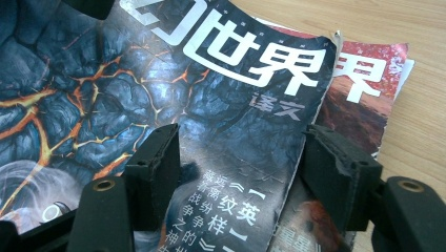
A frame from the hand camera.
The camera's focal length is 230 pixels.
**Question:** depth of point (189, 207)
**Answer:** about 8.7cm

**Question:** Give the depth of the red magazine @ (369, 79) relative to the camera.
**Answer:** about 13.3cm

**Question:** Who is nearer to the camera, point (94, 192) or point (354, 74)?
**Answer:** point (94, 192)

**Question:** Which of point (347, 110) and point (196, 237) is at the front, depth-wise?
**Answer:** point (196, 237)

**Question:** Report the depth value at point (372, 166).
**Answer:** about 6.2cm

